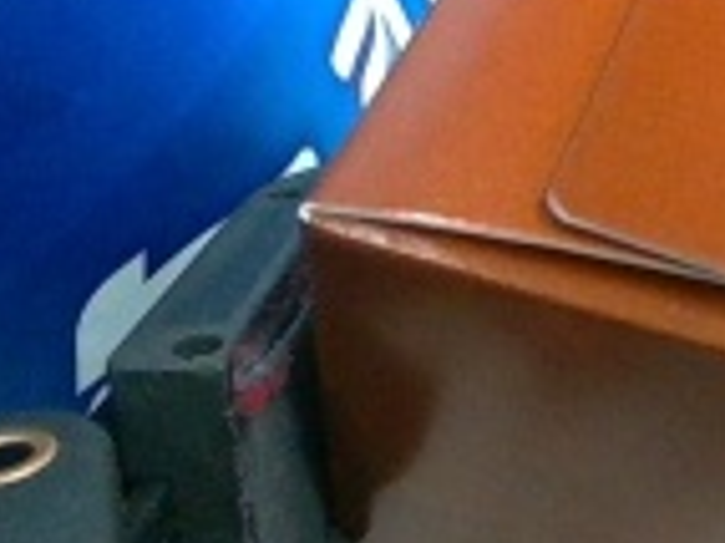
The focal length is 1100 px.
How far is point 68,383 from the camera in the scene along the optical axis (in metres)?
0.09

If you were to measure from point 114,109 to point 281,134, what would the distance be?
2.2 cm

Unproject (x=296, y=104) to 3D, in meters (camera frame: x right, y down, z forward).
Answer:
(-0.006, -0.016, 0.108)

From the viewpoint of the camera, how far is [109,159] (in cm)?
8.8

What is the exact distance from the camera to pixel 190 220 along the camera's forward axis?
9.2 centimetres

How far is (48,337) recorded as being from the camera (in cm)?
8.6

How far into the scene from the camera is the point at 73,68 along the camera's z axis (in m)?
0.08

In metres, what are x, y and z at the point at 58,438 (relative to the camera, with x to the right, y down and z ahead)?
(-0.018, 0.010, 0.071)

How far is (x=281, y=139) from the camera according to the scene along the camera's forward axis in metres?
0.11

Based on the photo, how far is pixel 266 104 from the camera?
4.07 inches

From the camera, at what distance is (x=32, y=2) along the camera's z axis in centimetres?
7.8

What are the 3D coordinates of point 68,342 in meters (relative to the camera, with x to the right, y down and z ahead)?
(-0.021, 0.005, 0.089)

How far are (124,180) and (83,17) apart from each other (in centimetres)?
1.3

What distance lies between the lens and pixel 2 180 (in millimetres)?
80
